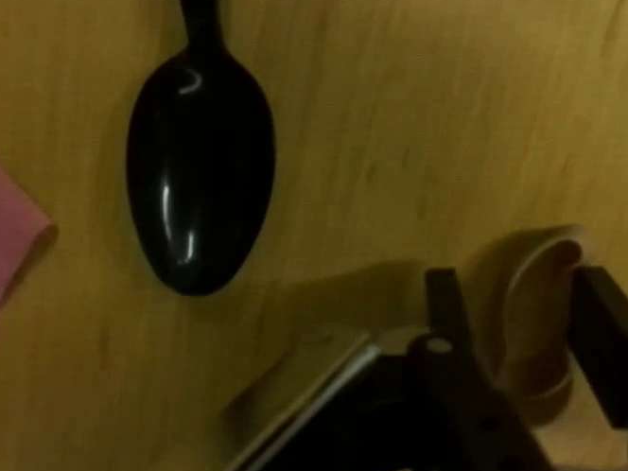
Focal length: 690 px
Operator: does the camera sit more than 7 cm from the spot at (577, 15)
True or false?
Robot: True.
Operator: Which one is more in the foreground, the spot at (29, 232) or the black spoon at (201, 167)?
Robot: The black spoon at (201, 167).
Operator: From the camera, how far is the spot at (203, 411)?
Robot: Roughly 20.9 cm.
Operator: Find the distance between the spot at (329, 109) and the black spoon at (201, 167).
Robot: Roughly 3.4 cm.
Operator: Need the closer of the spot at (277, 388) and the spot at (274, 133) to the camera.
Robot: The spot at (277, 388).
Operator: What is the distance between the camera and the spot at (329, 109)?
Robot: Roughly 17.2 cm.
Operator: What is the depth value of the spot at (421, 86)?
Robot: Roughly 16.6 cm.
